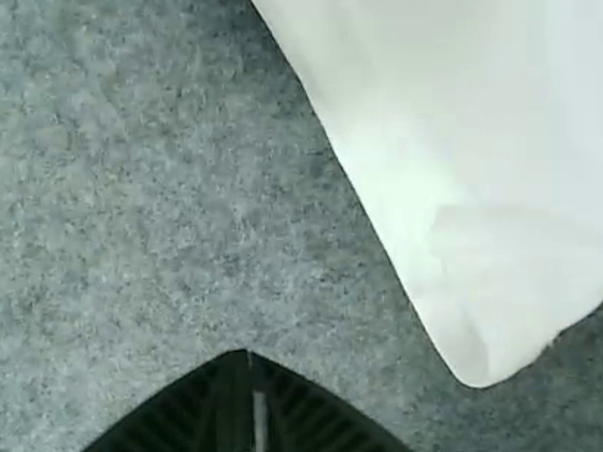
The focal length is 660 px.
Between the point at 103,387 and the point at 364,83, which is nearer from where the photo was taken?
the point at 364,83

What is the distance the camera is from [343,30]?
0.158 meters

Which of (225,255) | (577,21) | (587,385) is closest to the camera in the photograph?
(577,21)

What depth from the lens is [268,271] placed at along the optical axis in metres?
0.192

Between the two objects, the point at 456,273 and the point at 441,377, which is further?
the point at 441,377

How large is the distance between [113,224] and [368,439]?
0.108 meters

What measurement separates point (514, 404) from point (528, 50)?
11.3cm

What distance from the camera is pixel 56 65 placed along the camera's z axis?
0.545ft

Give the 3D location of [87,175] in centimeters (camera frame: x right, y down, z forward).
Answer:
(-5.7, -1.3, 17.8)

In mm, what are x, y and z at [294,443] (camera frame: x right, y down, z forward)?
(-1, 35, 104)

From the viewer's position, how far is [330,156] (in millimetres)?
180

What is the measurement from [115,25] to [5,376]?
111mm

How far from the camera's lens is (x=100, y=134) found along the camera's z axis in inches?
6.84

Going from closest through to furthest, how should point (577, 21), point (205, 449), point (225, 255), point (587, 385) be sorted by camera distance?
point (205, 449)
point (577, 21)
point (225, 255)
point (587, 385)

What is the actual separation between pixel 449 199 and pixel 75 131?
0.099 metres

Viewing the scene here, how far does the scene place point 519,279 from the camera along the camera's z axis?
0.163m

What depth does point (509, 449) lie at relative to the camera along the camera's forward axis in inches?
8.66

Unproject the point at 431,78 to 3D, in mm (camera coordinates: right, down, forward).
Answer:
(32, -36, 164)

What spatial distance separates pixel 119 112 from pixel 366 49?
0.212 feet

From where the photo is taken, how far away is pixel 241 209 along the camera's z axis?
0.184 metres

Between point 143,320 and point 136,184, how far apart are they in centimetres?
4.2

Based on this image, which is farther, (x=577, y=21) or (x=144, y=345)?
(x=144, y=345)

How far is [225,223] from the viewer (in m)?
0.185
